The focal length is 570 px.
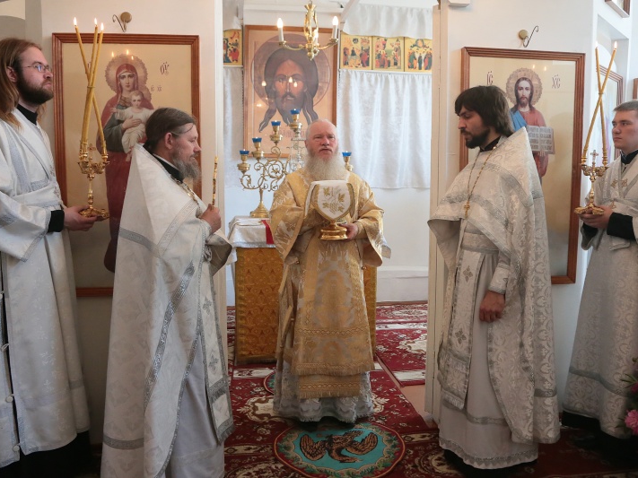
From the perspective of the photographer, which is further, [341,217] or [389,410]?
[389,410]

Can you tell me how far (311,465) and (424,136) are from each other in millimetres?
5676

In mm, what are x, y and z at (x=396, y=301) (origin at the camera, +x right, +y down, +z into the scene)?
(1084, 882, 8033)

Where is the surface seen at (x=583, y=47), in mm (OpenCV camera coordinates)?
(1796, -1297, 3873)

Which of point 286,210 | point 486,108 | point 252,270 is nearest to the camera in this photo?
point 486,108

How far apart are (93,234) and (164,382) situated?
127 centimetres

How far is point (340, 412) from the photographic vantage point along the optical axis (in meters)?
3.77

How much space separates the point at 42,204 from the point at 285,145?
15.9ft

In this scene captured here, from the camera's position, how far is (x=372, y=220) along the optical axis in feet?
12.3

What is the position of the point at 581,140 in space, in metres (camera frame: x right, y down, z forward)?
(1.79, -0.67, 3.88)

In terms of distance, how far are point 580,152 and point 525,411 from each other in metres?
1.88

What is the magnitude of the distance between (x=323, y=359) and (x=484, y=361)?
41.0 inches

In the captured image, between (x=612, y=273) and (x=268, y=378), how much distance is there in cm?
277

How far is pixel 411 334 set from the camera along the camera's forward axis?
6287 millimetres

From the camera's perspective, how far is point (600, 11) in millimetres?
4231

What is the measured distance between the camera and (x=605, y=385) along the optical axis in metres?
3.37

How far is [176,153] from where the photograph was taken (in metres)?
2.87

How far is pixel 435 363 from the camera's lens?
3.86 m

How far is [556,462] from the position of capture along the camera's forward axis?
10.9ft

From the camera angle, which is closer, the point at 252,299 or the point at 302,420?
the point at 302,420

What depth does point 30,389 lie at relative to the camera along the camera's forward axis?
2832mm

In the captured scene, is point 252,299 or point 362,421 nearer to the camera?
point 362,421

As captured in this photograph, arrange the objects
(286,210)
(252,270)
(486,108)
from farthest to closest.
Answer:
(252,270), (286,210), (486,108)
